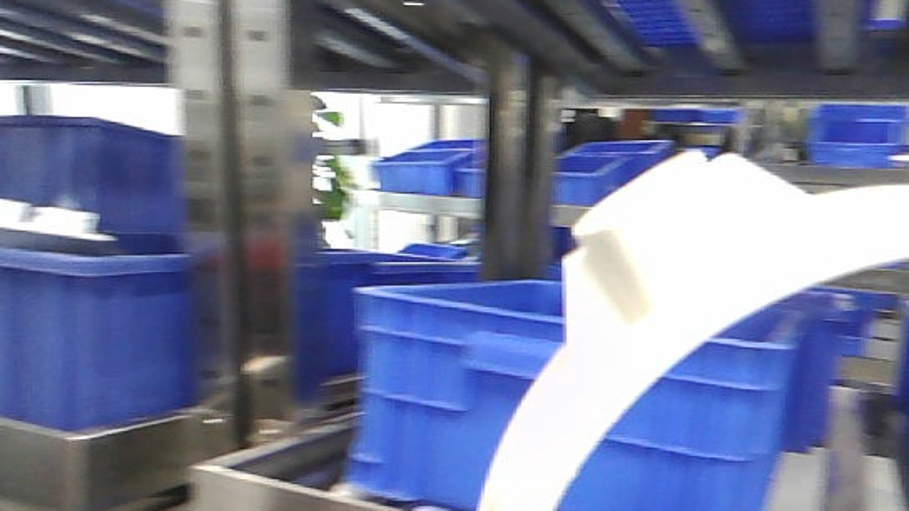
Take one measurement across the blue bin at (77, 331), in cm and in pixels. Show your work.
Physical size ≈ 15.5 cm
Edges: (77, 256), (77, 430)
Apparent size = 430 − 256 = 174 px
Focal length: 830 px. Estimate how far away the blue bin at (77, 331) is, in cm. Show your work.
Distance from the camera = focal length × physical size / apparent size = 830 × 15.5 / 174 = 73.9 cm
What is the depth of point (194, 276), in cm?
71.4
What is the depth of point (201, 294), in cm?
71.5
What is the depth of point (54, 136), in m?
1.07
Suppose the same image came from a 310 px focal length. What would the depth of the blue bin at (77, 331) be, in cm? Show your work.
Distance from the camera = focal length × physical size / apparent size = 310 × 15.5 / 174 = 27.6 cm
